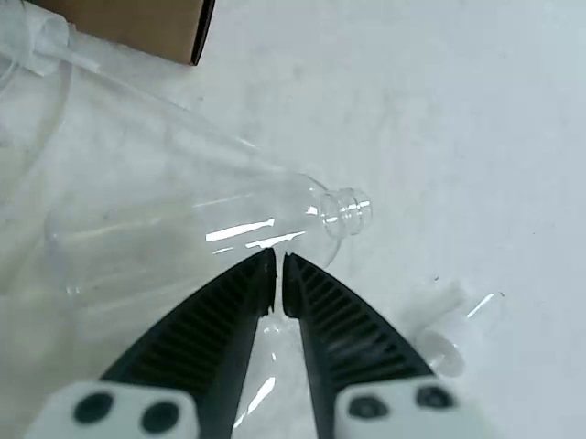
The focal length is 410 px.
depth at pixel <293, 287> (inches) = 4.9
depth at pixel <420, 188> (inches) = 9.1
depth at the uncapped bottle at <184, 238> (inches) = 6.9
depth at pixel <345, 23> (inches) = 9.8
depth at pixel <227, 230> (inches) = 7.1
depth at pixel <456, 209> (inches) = 9.3
